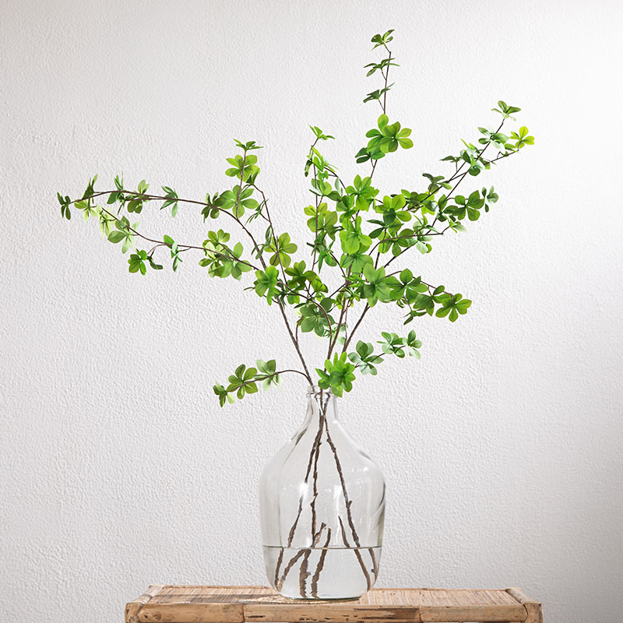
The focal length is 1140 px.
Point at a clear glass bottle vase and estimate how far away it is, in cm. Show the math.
Position in the image: (322, 510)
Endpoints: (318, 388), (323, 597)
Apparent size = sqrt((323 - 318)^2 + (597 - 388)^2) = 209 px
Physical size ≈ 35.2 cm
Depth = focal length * physical size / apparent size = 1140 * 35.2 / 209 = 192.0 cm
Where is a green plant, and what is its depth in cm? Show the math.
Position in the image: (334, 241)
Endpoints: (131, 272), (494, 202)
Apparent size = sqrt((494 - 131)^2 + (272 - 202)^2) = 370 px
Physical size ≈ 63.0 cm
Depth = focal length * physical size / apparent size = 1140 * 63.0 / 370 = 194.1 cm
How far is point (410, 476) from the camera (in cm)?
260.5
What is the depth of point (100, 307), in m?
2.654
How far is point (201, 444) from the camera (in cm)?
261.2
